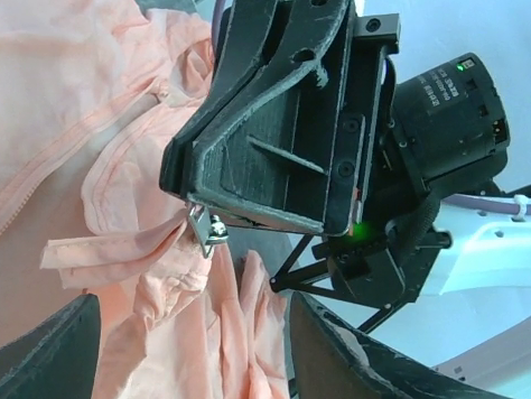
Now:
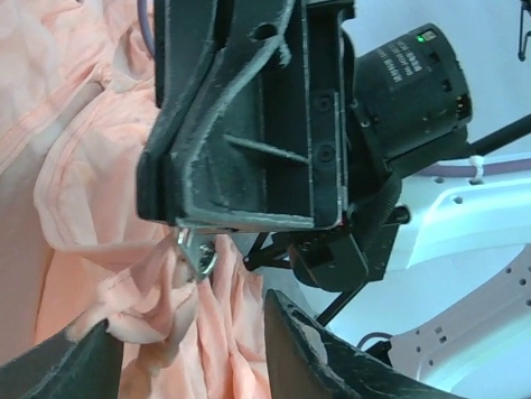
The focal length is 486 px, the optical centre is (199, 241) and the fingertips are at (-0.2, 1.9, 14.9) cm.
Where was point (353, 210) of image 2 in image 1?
[393, 226]
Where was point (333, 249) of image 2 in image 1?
[370, 262]
